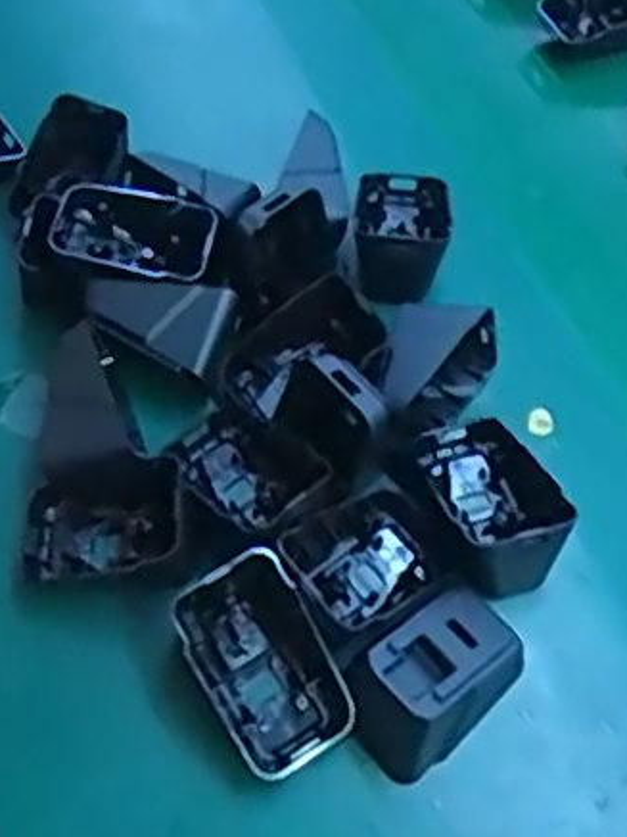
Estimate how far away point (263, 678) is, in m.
0.36
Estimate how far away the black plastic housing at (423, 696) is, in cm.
37.7
